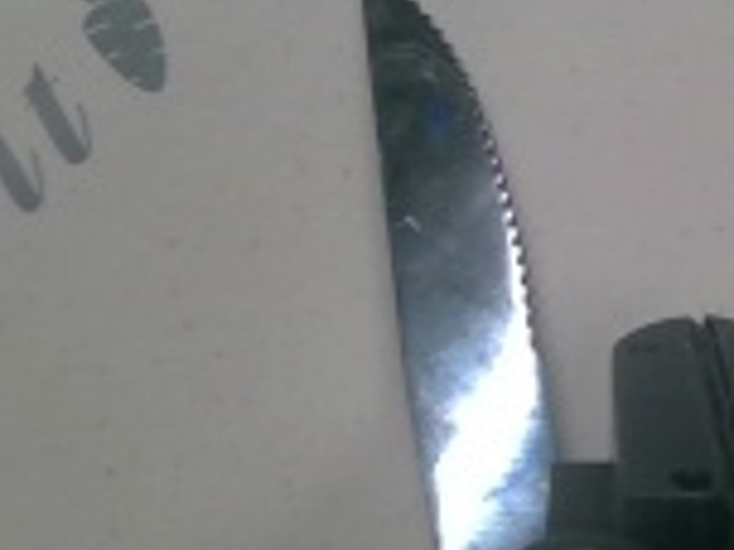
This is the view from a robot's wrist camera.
the surface at (26,123) or the surface at (118,537) nearer to camera
surface at (118,537)
Please report the distance between the lens and the surface at (12,494). Answer in centimetres. No need to be exact.
12
What depth would a depth sensor at the camera report for the steel knife seen at (456,287) in centimetres? No need to be exact.
12
What depth would a depth sensor at the camera report for the surface at (649,306) in centimetres? No need to be exact.
12
Tell me the distance from the viewpoint to the surface at (528,287). Answer in centimetres. No need to be exact.
12
17cm — is the surface at (456,224) closer than that to the camera? Answer yes or no.
yes
Tell me the distance from the viewpoint to the surface at (369,465). Answer in centimetres. No need to be exact.
12
